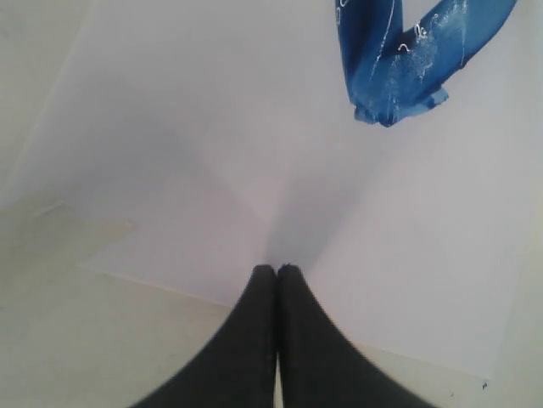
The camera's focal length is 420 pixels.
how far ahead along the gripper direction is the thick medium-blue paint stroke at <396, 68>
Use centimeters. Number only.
6.0
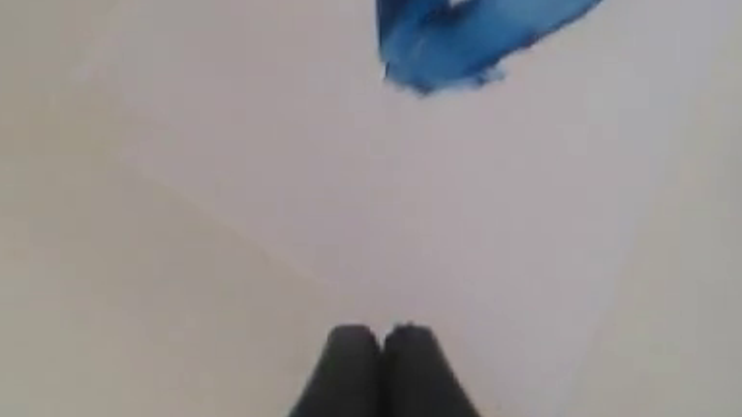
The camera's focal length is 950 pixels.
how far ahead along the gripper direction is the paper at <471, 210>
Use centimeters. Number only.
21.3
